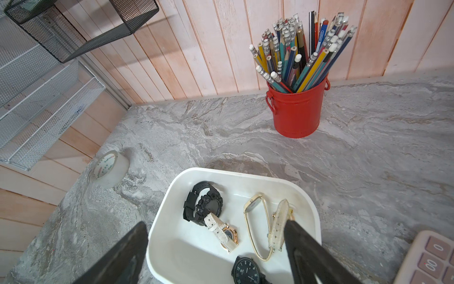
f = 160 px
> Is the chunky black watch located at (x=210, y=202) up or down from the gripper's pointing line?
down
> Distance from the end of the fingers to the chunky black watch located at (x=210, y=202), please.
approx. 0.196m
